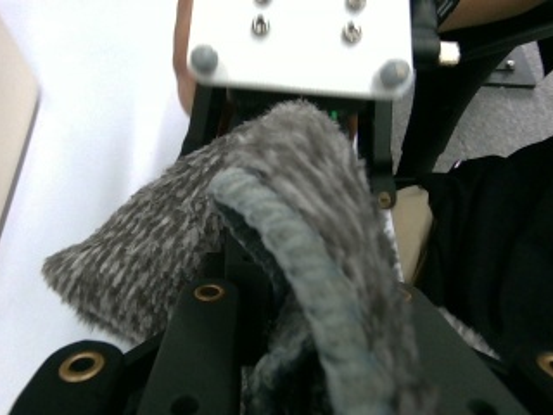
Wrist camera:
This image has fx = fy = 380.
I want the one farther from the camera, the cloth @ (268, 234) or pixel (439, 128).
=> Pixel (439, 128), it's more distant.
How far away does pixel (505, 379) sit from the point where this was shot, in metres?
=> About 0.066 m from the camera.
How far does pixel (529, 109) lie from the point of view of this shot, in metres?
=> Depth: 1.259 m.
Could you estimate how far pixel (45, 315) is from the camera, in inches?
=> Close to 9.4 in.
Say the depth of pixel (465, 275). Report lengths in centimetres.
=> That's 34.1 cm.
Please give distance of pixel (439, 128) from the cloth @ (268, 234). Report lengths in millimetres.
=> Looks like 494 mm.
